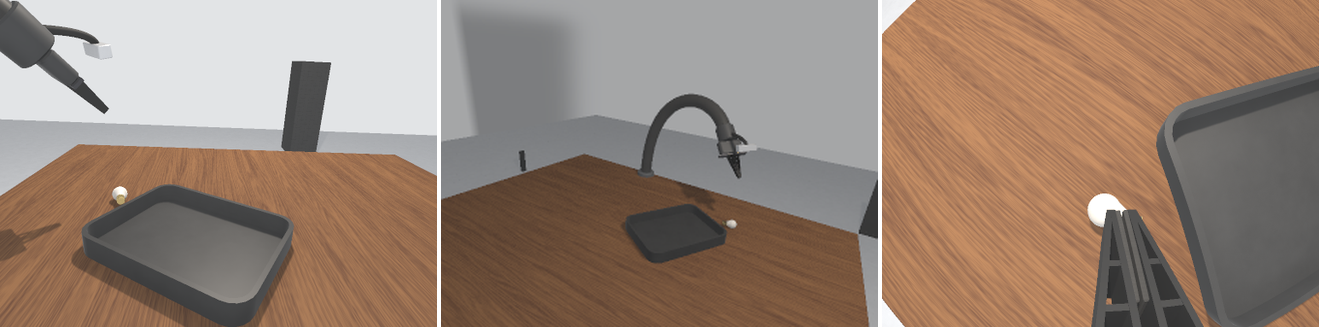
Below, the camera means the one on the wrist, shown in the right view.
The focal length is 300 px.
Q: how far ahead along the gripper direction is the tray
(Unit: mm) Digits only.
A: 142
Q: Say whether the tray is left of the gripper.
A: No
Q: What is the distance between the camera and the bulb in mm? Digits only.
A: 265
